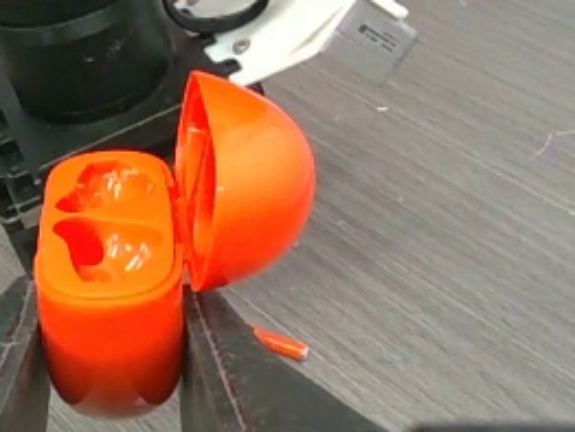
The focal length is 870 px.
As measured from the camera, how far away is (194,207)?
0.121 m

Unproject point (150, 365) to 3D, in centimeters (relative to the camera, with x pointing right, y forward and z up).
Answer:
(-1.9, 11.7, -2.0)

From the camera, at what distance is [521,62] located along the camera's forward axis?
1.780 ft

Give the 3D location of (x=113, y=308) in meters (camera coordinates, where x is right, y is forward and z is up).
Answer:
(-0.022, 0.109, -0.012)

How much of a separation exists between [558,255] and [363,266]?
0.294 feet

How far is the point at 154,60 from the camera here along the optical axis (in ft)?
0.882

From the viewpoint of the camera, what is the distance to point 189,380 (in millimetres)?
115

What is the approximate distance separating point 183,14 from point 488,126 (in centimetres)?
23.6

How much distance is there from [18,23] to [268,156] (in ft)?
0.510

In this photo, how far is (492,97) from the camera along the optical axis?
0.510 metres

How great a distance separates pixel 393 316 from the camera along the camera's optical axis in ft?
1.229

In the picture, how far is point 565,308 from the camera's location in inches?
15.39

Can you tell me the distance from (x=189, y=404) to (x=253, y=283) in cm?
26.5

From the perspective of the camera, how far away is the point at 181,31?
0.298m

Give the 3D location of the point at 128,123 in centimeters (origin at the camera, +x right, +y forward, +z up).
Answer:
(-5.0, 26.7, 2.9)

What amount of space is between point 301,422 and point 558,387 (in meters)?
0.293

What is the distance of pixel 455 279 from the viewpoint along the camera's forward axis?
0.396 m
